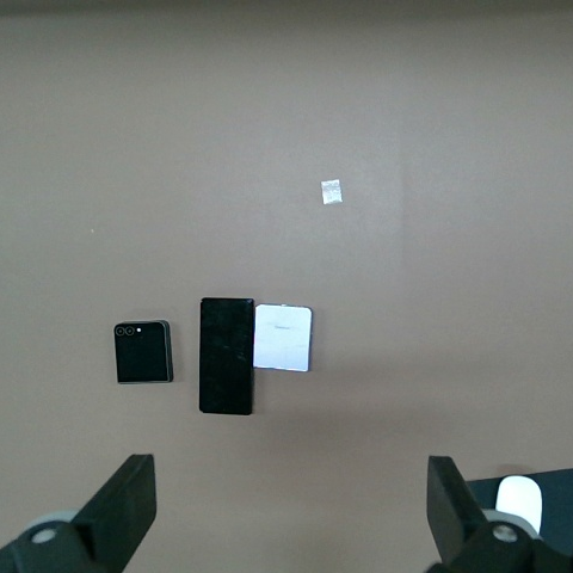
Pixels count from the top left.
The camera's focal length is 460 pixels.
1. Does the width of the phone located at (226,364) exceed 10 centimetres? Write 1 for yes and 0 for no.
0
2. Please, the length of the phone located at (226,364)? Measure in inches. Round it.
That's around 6 inches.
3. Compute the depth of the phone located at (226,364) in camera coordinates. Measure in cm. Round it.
Roughly 62 centimetres from the viewpoint.
